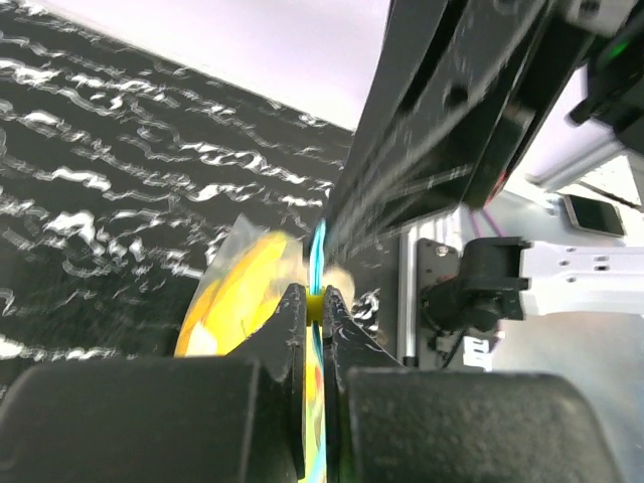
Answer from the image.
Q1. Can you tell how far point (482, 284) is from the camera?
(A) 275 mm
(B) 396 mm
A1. (B)

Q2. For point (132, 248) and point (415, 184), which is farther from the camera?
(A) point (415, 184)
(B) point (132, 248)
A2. (B)

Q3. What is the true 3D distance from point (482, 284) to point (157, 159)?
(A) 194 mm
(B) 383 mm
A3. (B)

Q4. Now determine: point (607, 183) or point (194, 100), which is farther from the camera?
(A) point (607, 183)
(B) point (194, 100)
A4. (A)

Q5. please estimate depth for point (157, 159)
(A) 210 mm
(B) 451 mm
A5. (B)

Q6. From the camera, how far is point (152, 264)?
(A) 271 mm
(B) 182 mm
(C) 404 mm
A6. (C)

